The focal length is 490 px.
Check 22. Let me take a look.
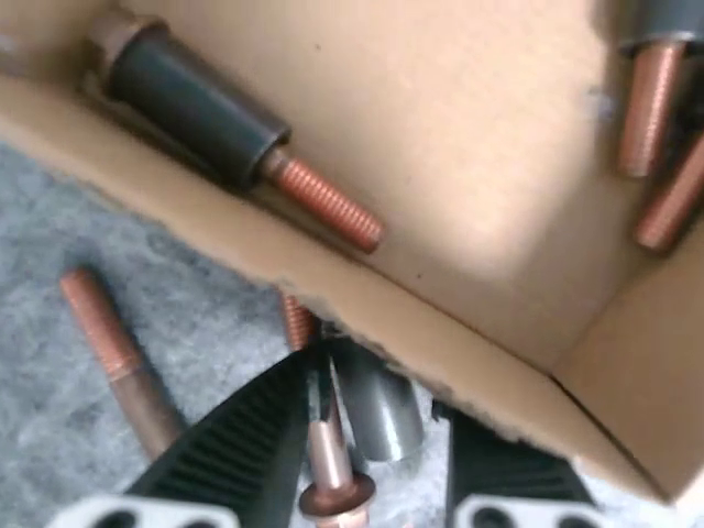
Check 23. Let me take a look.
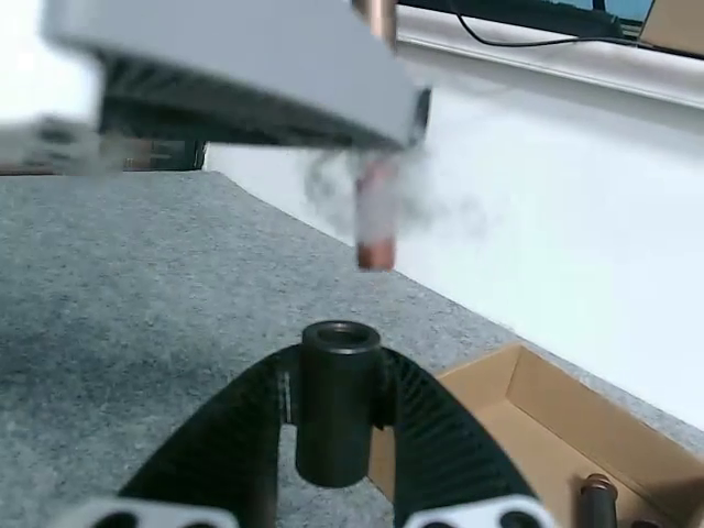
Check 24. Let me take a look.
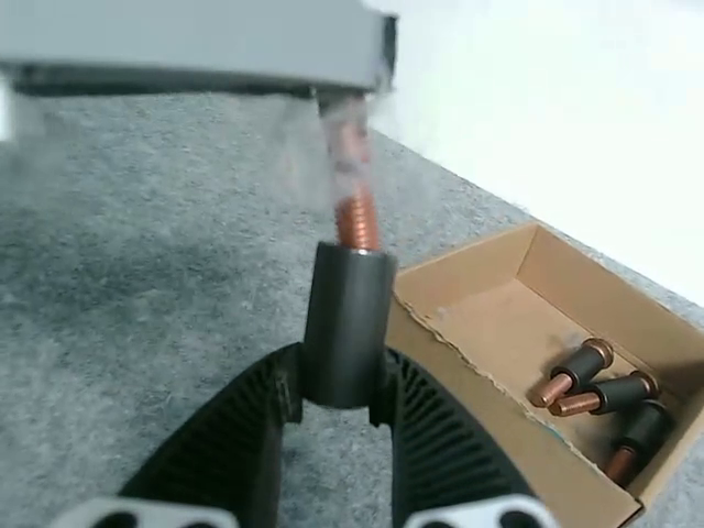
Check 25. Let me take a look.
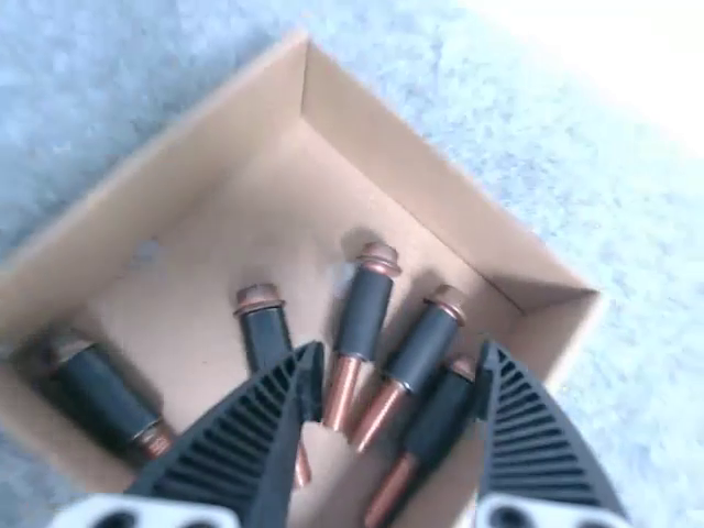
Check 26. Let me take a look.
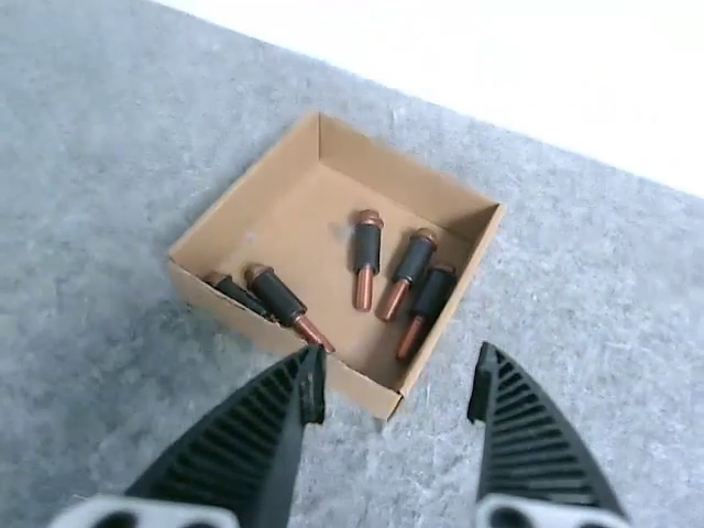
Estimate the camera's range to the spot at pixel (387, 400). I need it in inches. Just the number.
10.3
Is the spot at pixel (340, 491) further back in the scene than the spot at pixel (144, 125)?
no
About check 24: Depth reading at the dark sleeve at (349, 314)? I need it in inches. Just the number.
4.4
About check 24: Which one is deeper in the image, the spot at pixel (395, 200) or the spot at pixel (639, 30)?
spot at pixel (395, 200)
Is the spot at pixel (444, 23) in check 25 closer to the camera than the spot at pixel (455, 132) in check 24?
yes
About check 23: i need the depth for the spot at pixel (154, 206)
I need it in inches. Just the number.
23.7
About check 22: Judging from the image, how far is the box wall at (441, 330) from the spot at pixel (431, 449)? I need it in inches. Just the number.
1.7
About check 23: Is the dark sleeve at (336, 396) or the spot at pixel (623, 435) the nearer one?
dark sleeve at (336, 396)
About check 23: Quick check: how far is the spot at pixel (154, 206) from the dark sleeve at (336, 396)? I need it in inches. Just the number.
22.0
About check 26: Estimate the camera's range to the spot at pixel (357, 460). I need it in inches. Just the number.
11.0
